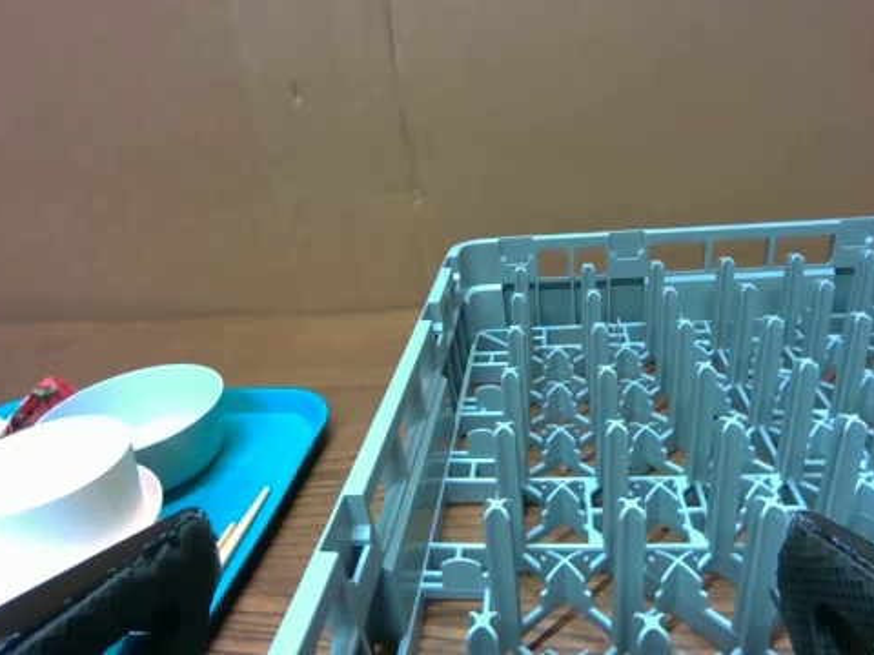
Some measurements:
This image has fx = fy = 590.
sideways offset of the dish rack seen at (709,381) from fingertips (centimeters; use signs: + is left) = -11.5
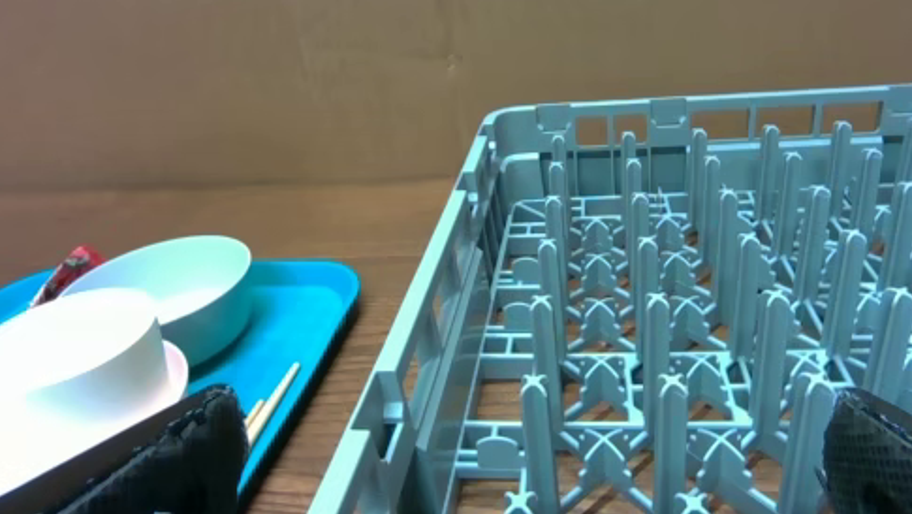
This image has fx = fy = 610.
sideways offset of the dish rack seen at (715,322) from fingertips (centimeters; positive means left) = -11.5
